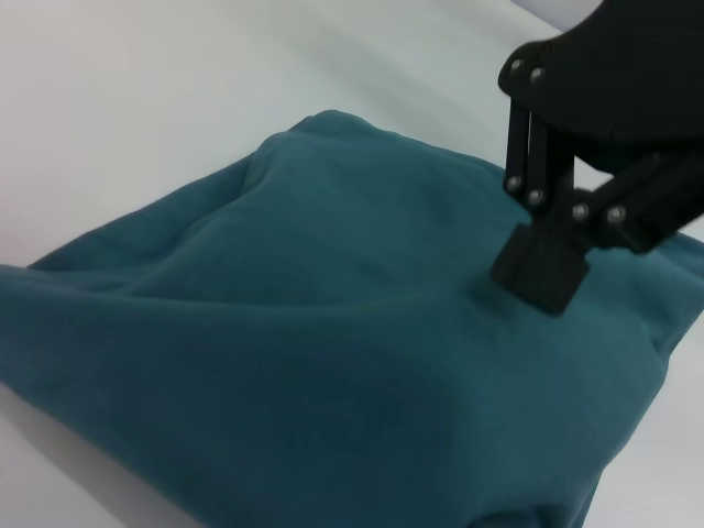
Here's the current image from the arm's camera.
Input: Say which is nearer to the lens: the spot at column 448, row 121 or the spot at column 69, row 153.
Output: spot at column 69, row 153
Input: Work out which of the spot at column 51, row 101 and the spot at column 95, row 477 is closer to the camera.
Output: spot at column 95, row 477
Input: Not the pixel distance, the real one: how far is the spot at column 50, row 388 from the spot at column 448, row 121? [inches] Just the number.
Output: 12.6
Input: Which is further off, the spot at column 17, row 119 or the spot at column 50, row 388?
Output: spot at column 17, row 119
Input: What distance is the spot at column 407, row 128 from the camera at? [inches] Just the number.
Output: 17.1
